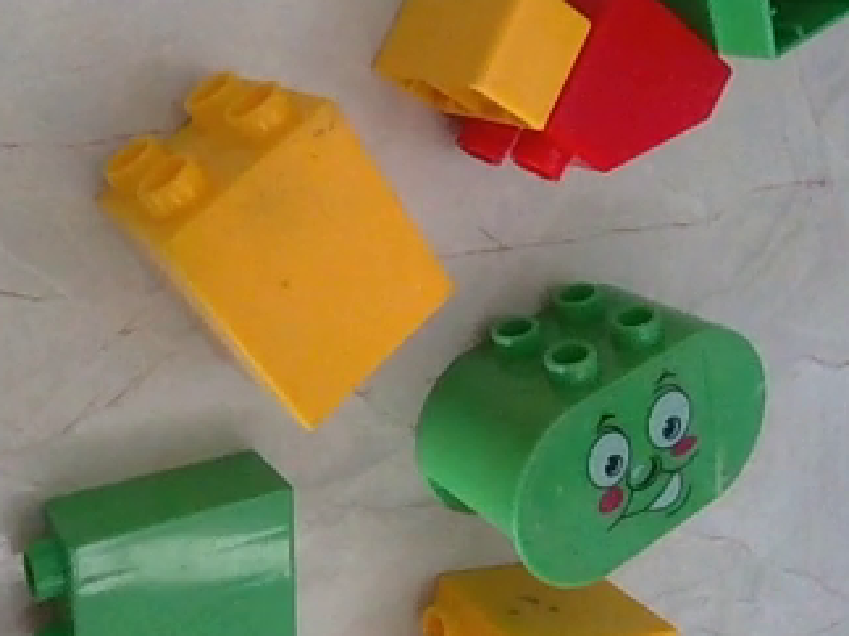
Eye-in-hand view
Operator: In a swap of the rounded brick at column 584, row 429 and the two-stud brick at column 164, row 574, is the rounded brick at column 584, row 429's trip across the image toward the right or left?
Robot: left
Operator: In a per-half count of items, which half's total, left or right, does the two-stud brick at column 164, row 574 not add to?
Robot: right
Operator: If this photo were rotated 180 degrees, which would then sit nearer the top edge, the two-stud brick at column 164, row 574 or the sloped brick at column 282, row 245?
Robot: the two-stud brick
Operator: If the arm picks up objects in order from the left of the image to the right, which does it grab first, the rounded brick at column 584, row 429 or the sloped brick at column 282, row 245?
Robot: the sloped brick
